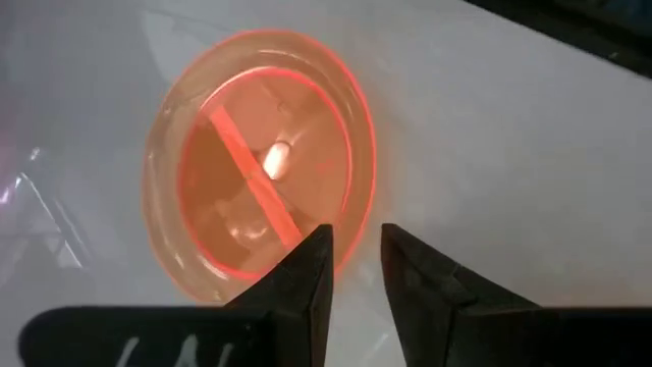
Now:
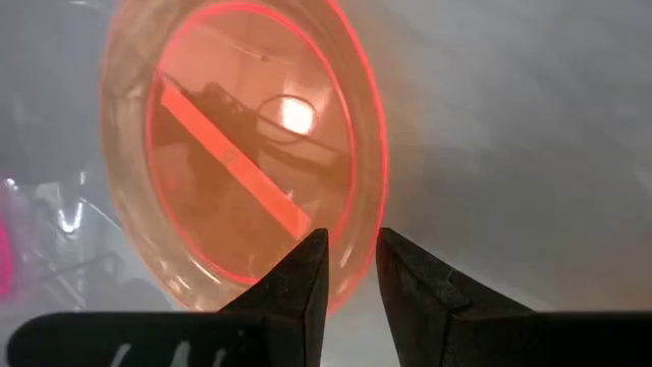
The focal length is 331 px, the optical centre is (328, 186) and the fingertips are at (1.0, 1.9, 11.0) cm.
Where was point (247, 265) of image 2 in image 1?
[241, 262]
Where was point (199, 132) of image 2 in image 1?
[231, 145]
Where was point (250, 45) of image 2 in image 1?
[286, 98]
